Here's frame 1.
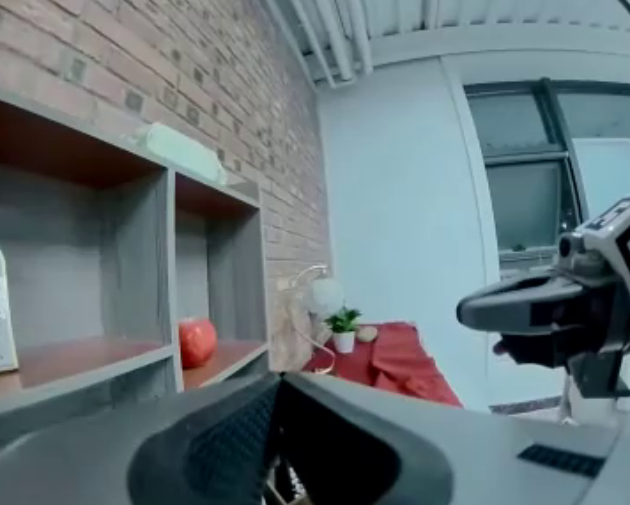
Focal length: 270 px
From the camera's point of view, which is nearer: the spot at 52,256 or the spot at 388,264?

the spot at 52,256

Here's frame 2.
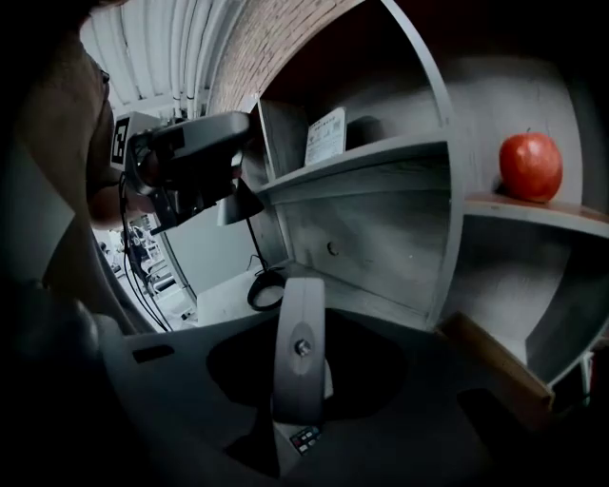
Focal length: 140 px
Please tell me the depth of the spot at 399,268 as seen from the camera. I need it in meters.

0.30m

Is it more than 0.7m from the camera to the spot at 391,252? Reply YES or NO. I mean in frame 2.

NO

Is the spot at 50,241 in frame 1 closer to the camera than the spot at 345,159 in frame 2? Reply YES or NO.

NO

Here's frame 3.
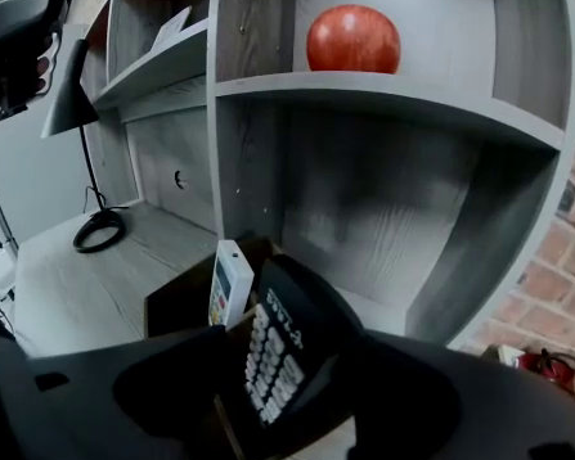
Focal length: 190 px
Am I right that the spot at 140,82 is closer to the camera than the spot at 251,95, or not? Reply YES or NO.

NO

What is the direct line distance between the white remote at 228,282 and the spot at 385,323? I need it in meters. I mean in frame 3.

0.26m

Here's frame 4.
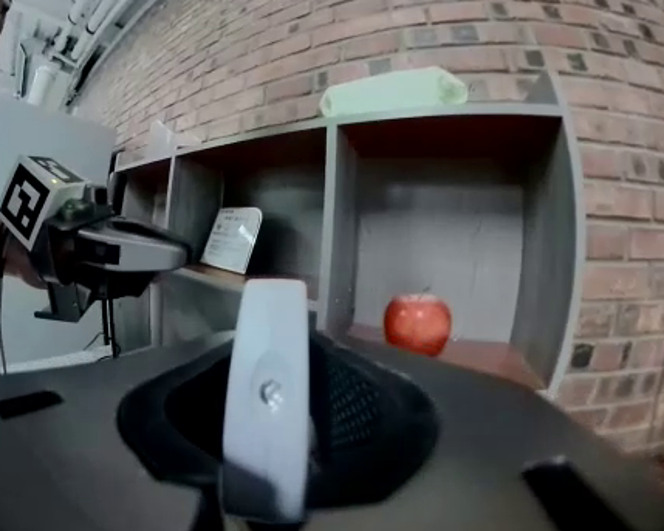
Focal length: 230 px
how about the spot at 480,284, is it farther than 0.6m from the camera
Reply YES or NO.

NO

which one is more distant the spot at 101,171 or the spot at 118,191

the spot at 101,171

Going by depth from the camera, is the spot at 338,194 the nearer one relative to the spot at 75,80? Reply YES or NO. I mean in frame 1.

NO

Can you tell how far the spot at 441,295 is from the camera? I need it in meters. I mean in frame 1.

1.76m

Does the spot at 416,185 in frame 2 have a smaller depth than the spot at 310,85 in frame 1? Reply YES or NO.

YES

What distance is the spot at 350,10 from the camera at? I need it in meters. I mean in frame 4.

0.32m

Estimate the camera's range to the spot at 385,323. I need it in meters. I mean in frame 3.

0.27m

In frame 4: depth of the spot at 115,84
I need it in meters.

0.74m

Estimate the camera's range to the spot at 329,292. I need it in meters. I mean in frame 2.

0.43m

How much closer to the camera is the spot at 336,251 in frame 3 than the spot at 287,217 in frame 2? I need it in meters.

0.28m

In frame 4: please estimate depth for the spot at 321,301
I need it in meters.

0.26m

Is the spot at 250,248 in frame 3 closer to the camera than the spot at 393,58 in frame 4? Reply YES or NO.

YES

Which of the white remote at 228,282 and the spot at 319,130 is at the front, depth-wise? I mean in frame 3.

the white remote at 228,282

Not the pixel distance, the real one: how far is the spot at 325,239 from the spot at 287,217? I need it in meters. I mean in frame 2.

0.21m

